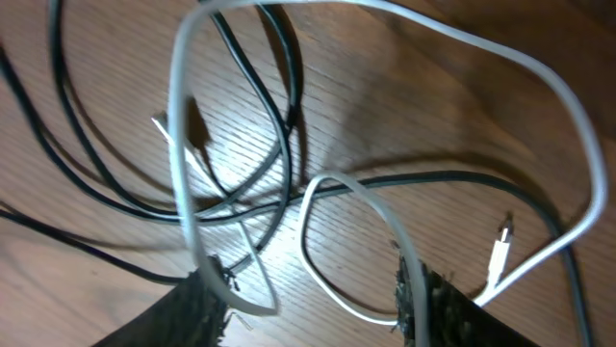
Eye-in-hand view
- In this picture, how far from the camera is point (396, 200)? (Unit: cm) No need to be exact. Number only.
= 15
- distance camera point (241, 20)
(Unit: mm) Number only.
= 134
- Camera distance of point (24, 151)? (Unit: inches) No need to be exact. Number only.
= 7
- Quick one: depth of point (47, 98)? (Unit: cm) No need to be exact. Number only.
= 17
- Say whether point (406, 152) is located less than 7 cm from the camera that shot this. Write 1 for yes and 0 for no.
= 0
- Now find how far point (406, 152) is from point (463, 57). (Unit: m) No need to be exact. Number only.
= 0.04
